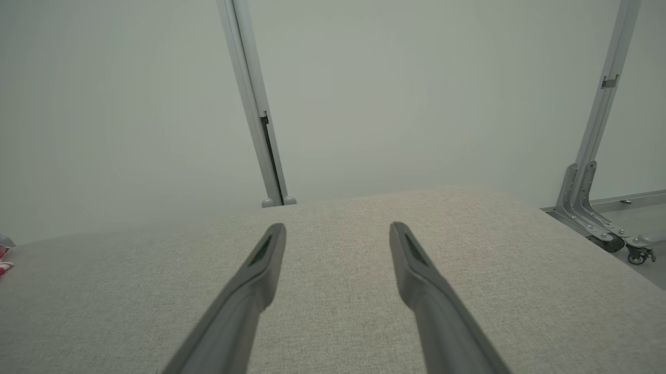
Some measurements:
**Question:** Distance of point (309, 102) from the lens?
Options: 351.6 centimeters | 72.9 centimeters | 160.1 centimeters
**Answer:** 72.9 centimeters

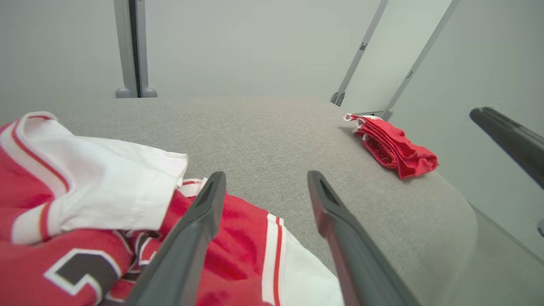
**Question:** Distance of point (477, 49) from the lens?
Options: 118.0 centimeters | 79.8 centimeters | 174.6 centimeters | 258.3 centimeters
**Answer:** 79.8 centimeters

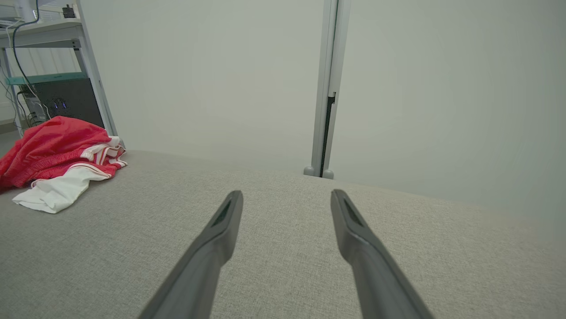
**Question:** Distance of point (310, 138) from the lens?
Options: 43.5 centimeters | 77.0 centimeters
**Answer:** 77.0 centimeters

